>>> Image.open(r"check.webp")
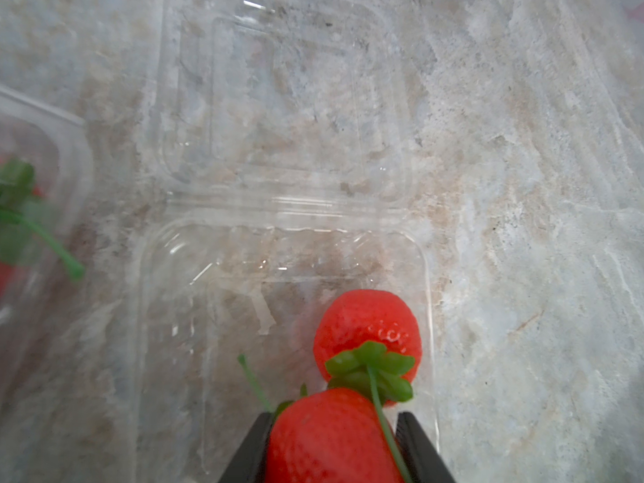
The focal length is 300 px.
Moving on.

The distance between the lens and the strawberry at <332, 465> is 6.8cm.
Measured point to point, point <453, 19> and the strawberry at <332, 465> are 23.0cm apart.
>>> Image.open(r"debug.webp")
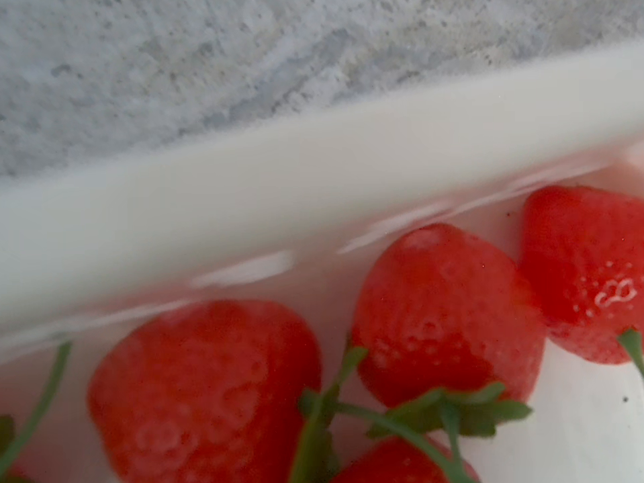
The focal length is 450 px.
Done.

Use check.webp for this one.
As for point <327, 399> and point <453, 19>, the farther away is point <453, 19>.
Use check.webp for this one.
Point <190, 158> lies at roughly 12.9cm from the camera.
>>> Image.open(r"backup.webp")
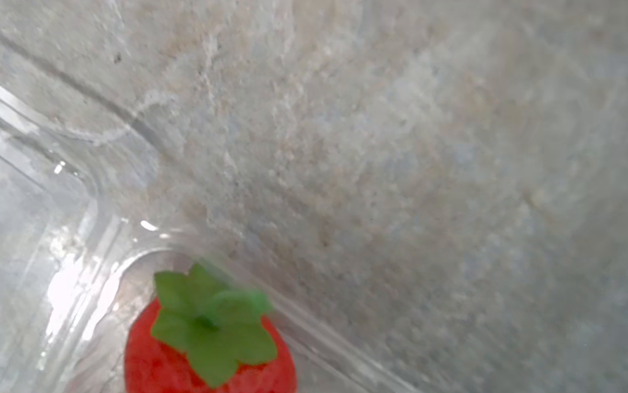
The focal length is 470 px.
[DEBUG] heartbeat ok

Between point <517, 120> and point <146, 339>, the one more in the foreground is point <146, 339>.
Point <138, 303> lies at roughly 13.2cm from the camera.
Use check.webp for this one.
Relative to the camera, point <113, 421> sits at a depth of 10.6cm.
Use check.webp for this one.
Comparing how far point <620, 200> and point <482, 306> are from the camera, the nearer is point <482, 306>.
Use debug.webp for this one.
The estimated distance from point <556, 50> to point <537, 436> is 10.1cm.
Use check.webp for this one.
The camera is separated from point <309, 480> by 6.8cm.
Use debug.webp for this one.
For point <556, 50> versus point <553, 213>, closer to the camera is point <553, 213>.
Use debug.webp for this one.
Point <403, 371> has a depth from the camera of 8.2cm.
